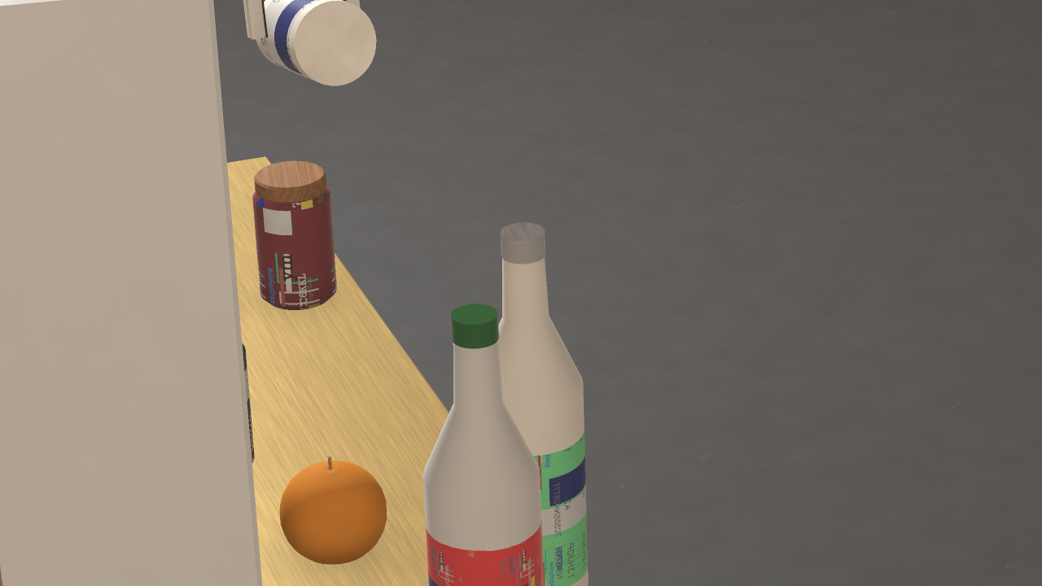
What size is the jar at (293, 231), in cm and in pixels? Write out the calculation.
Real span ≈ 13.0 cm
Edges: (289, 161), (299, 309)
Apparent span = √((299 − 289)² + (309 − 161)²) = 148 px
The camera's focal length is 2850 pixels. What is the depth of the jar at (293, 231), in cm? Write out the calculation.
Depth = focal length × real span ÷ apparent span = 2850 × 13.0 ÷ 148 = 250.3 cm
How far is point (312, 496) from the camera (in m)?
2.076
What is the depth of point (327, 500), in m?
2.073
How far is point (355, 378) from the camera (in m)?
2.385
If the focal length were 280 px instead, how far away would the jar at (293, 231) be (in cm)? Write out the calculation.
Depth = focal length × real span ÷ apparent span = 280 × 13.0 ÷ 148 = 24.6 cm
